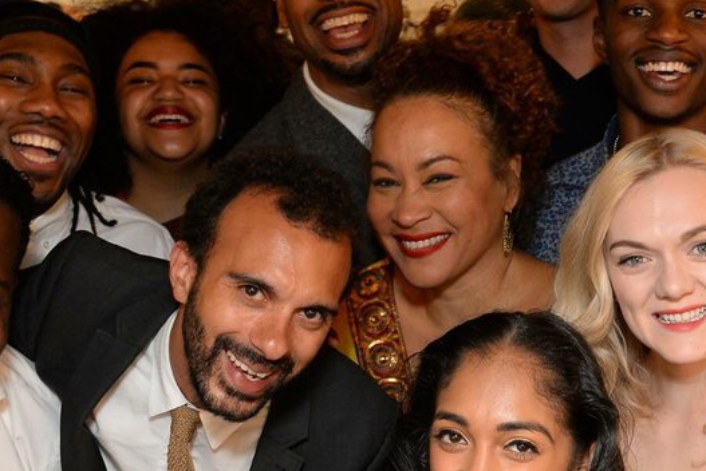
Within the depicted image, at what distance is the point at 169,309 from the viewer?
2711 millimetres

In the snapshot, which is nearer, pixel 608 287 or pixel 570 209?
pixel 608 287

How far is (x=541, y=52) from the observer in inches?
158

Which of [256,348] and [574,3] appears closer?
[256,348]

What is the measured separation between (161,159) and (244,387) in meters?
1.27

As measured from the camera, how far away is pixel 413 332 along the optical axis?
3008 millimetres

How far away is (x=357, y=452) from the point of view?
8.52 feet

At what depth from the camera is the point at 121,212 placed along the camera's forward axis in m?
3.41

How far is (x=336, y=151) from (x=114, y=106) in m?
0.69

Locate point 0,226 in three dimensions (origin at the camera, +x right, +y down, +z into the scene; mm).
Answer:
(-645, -13, 2411)

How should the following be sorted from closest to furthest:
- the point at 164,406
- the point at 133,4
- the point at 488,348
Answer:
the point at 488,348, the point at 164,406, the point at 133,4

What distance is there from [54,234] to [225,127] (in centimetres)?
82

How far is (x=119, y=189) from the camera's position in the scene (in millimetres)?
3756

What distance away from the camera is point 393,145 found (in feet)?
9.74

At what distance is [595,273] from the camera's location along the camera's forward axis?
248 cm

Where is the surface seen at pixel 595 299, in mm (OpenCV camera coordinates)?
(482, 125, 2488)

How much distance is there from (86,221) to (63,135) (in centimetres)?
30

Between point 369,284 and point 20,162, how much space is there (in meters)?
0.87

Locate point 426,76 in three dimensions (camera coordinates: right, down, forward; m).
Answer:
(0.18, -0.38, 3.05)

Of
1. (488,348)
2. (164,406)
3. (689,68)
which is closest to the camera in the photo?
(488,348)

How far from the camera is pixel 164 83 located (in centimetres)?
358

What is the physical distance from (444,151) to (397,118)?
0.14 m

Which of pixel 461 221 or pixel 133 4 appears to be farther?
pixel 133 4
